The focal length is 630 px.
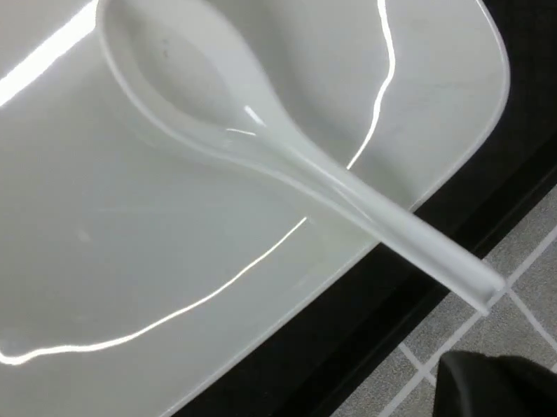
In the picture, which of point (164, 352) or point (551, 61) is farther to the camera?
point (551, 61)

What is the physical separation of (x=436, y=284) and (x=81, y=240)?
13.2 cm

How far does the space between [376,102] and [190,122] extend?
68 millimetres

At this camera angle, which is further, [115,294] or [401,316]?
[401,316]

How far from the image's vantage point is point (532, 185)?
254 millimetres

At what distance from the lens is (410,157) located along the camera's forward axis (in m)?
0.227

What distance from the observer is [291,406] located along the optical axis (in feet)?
0.743

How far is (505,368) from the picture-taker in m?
0.108

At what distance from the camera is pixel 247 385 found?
22.2 centimetres

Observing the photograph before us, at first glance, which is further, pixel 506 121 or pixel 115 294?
pixel 506 121

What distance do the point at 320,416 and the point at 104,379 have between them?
80 mm

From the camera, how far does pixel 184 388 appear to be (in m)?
0.199

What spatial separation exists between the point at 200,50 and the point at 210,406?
121 mm

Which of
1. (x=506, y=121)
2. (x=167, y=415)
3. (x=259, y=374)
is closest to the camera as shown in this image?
(x=167, y=415)

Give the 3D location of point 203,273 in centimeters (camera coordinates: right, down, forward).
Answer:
(-2.6, 2.3, 21.7)

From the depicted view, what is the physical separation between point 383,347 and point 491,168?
0.082 m

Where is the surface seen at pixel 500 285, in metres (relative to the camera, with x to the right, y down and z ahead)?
(0.074, 0.026, 0.215)

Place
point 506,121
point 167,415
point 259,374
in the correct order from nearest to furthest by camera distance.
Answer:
point 167,415
point 259,374
point 506,121

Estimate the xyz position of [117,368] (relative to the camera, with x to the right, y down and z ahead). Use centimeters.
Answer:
(-5.2, 5.2, 20.2)

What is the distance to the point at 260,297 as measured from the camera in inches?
8.48

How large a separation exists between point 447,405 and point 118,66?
0.150 metres

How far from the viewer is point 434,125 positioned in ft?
0.750

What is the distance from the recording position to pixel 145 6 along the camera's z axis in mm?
200
